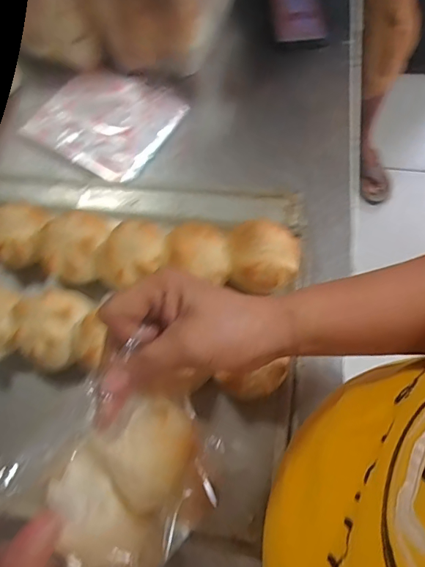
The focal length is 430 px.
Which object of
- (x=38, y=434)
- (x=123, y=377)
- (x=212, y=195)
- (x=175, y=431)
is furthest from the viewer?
(x=212, y=195)

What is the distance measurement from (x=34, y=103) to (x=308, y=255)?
46.7 cm

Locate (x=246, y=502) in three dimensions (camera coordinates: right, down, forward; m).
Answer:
(0.031, 0.203, 0.400)

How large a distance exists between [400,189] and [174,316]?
4.545 ft

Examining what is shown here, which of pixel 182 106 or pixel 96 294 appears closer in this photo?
pixel 96 294

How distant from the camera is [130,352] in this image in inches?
9.93

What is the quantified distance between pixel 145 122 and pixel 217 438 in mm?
437

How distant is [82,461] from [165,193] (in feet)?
1.162

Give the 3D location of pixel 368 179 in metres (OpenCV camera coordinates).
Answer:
(0.486, -0.324, 1.347)

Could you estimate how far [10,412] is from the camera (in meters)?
0.445

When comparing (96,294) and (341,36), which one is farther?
(341,36)

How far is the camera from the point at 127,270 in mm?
451

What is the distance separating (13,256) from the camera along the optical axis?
48.9 cm

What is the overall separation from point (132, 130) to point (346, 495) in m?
0.541

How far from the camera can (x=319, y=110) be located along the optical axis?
696mm

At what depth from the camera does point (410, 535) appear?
6.78 inches

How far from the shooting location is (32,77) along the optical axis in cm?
66.1

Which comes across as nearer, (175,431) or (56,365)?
(175,431)

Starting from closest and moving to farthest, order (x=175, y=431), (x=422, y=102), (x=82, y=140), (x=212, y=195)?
(x=175, y=431) < (x=212, y=195) < (x=82, y=140) < (x=422, y=102)

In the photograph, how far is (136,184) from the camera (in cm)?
56.0

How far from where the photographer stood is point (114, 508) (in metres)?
0.264

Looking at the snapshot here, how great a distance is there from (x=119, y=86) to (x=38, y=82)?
0.449 feet

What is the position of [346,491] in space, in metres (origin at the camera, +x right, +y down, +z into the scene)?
(0.073, 0.113, 0.236)
